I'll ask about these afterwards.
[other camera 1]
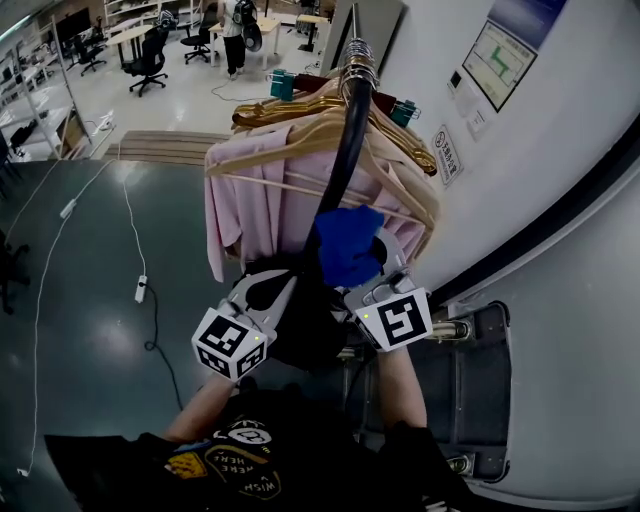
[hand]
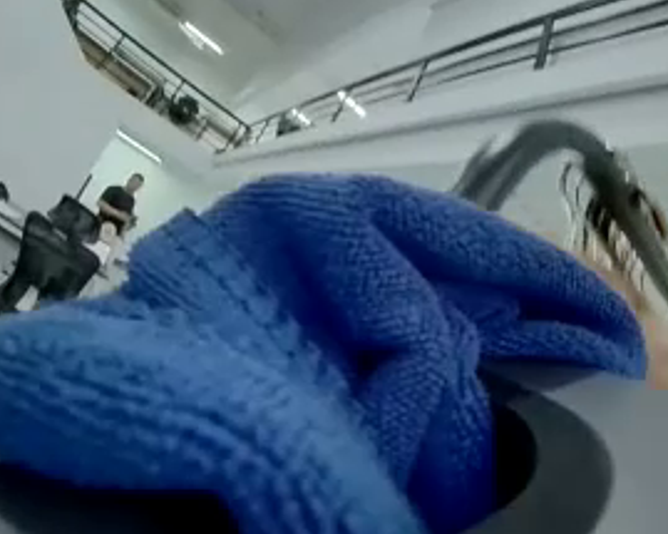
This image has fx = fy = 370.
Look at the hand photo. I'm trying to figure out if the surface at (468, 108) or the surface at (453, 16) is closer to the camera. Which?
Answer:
the surface at (468, 108)
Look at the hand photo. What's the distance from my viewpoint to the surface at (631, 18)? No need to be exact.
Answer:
1.4 meters
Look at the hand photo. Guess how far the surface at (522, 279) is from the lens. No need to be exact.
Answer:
0.1 meters
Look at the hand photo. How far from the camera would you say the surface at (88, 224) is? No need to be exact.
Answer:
2.1 meters
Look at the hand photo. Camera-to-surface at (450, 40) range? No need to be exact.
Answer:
2.9 meters
